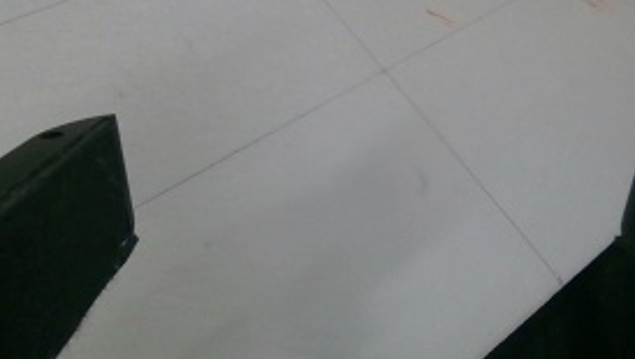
Please report how much more distance separates the camera from the spot at (304, 31) than from the spot at (45, 230).
Answer: 14.3 cm
Please report how much more distance separates the camera from the spot at (290, 3) than from the spot at (601, 286).
Answer: 3.7 cm
Quick one: depth of the spot at (425, 320)?
Answer: 16.7 cm
Can you tell how far the spot at (402, 330) is from the camera?
Answer: 16.5 cm
Tell me the distance from the viewpoint to the spot at (142, 318).
Answer: 15.8 cm
How far is it from the spot at (304, 31) over to the spot at (402, 330)?
Answer: 12.6 cm
